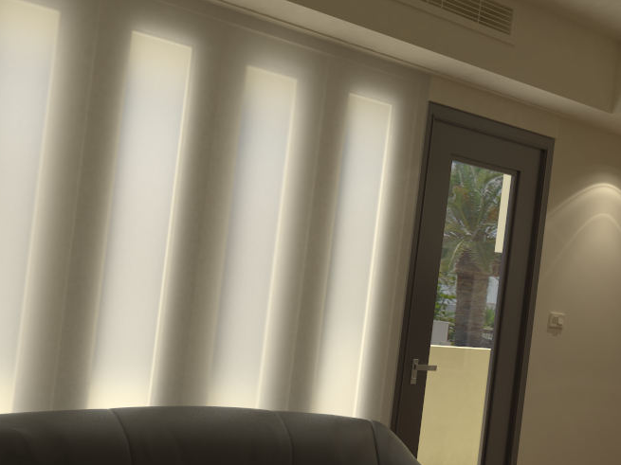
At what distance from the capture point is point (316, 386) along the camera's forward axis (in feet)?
12.9

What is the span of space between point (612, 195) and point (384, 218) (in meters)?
1.85

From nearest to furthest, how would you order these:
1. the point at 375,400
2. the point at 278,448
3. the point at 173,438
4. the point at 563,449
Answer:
1. the point at 173,438
2. the point at 278,448
3. the point at 375,400
4. the point at 563,449

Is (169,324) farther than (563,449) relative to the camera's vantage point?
No

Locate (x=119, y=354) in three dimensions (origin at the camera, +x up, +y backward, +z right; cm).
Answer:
(-49, -337, -77)

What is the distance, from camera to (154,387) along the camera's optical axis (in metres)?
3.46

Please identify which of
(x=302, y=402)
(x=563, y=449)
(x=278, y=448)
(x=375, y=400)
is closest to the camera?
(x=278, y=448)

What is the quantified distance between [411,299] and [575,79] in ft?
4.84

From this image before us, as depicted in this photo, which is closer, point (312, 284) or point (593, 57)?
point (312, 284)

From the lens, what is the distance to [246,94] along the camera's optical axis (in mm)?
3692

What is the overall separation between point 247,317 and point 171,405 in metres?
0.51

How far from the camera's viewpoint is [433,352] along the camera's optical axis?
4.46 metres

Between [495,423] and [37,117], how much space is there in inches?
117

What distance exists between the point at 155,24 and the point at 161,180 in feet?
2.06

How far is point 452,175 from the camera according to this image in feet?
14.8

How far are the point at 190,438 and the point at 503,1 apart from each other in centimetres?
258

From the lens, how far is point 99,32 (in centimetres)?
331

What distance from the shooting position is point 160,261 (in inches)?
137

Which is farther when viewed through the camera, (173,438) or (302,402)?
(302,402)

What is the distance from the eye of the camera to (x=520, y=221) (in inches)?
188

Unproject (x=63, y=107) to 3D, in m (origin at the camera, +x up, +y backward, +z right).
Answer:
(0.47, -3.23, -0.94)

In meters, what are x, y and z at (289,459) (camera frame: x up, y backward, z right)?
(-0.92, -3.35, -0.08)

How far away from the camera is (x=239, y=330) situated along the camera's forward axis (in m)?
3.69
